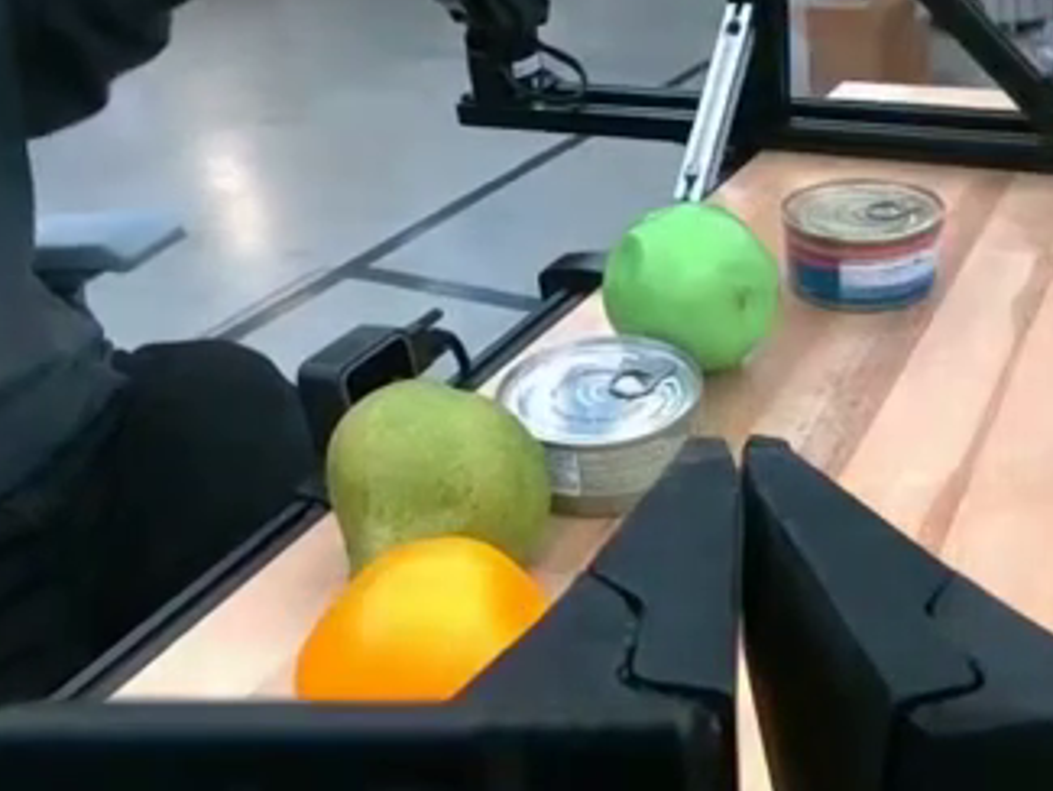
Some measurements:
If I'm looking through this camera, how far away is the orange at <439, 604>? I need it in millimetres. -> around 277 millimetres
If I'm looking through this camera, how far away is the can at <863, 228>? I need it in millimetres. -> around 541 millimetres
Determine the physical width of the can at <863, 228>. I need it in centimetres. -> around 7.8 centimetres
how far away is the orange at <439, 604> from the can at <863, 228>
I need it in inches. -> around 13.2 inches
